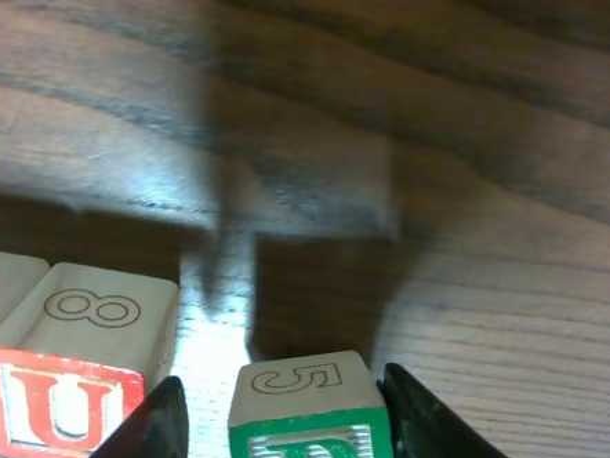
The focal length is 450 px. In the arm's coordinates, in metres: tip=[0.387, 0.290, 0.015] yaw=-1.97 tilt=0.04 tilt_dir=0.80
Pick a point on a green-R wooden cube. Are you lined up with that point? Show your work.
Green-R wooden cube: pixel (311, 447)
Spot straight below the gripper: (270, 410)
Error right in the image ≈ 0.009 m
Error up in the image ≈ 0.003 m
Image right, in the arm's axes = (cos(yaw), sin(yaw)) = (cos(-1.97), sin(-1.97)) = (-0.389, -0.921)
Image up, in the arm's axes = (-sin(yaw), cos(yaw)) = (0.921, -0.389)
Move = error right * image right + error up * image up = 0.009 * (-0.389, -0.921) + 0.003 * (0.921, -0.389) = (-0.001, -0.009) m
New position = tip + move = (0.387, 0.290) + (-0.001, -0.009) = (0.386, 0.281) m
Distance to move = sqrt((-0.001)^2 + (-0.009)^2) = 0.009 m
Lined up (within 0.02 m)? 0.009 < 0.02, so yes
